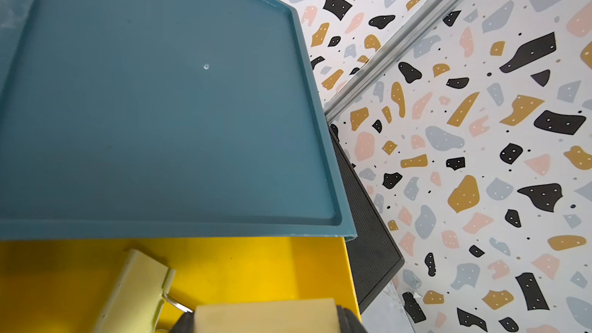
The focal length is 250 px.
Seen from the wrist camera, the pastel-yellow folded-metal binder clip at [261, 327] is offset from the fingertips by 0.2 centimeters to the left.
